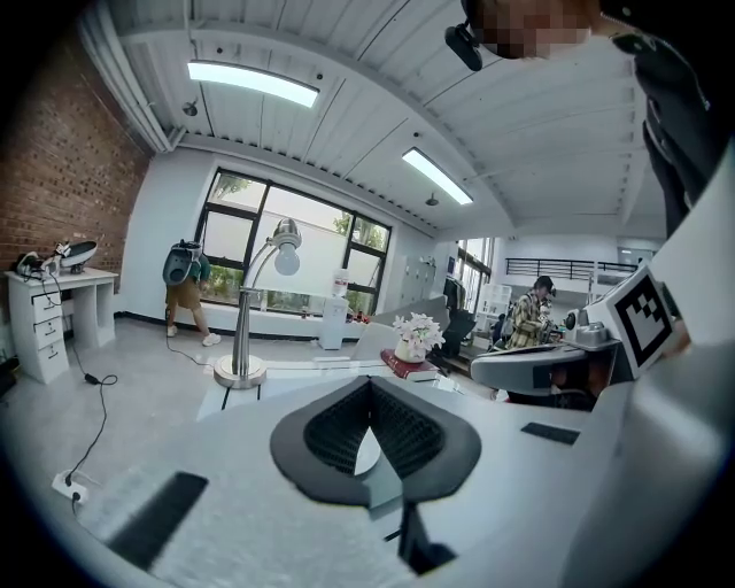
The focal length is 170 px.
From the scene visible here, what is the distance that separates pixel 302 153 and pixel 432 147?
187.3 centimetres

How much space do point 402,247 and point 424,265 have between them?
2.111 feet

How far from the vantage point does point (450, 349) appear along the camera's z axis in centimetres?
246.3

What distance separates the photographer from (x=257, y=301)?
2.618 m

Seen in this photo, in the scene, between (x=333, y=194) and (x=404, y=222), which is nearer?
(x=333, y=194)

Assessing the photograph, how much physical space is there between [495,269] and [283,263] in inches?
323.02

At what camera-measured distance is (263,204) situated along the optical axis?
8.164 feet

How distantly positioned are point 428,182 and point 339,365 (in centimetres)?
288.9

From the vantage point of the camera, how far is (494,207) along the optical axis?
95.95 inches

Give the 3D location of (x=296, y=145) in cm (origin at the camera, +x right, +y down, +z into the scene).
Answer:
(-102.0, -213.0, 197.2)

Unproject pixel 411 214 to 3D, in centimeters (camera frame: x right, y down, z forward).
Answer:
(99.3, -173.3, 361.8)

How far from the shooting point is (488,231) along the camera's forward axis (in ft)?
9.833

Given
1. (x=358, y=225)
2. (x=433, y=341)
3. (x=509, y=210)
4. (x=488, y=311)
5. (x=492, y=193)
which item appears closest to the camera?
(x=433, y=341)

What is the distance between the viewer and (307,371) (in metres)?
0.535

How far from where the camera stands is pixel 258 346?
7.210 ft

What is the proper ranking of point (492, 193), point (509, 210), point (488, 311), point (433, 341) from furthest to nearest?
point (488, 311) > point (509, 210) > point (492, 193) > point (433, 341)

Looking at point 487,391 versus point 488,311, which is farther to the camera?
point 488,311

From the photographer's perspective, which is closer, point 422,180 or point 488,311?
point 422,180

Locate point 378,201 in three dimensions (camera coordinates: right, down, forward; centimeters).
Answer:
(21.9, -176.7, 316.5)

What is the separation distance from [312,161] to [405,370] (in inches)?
122.90

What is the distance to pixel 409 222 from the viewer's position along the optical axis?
142.31 inches

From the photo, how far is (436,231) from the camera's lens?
4.103 metres

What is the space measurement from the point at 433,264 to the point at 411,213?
124.3 cm
